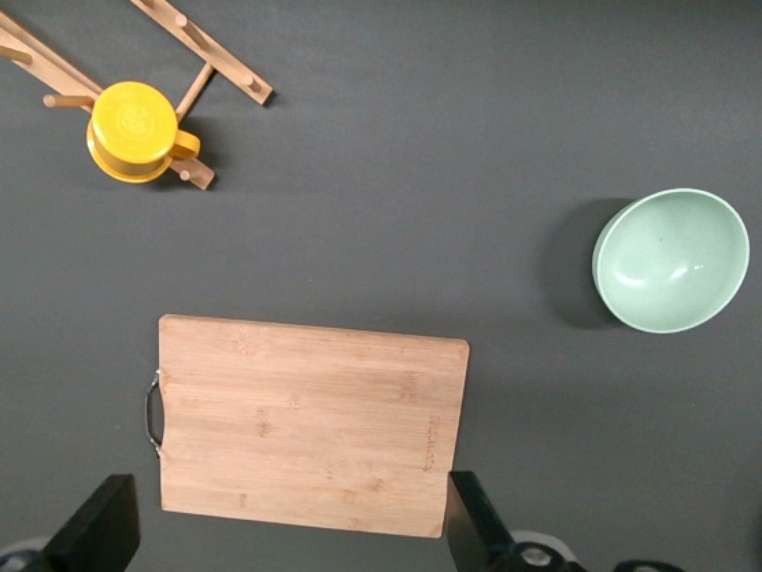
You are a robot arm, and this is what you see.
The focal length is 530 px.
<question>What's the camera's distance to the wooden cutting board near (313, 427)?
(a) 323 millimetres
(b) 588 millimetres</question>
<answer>b</answer>
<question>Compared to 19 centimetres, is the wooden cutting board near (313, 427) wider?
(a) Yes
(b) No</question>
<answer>a</answer>
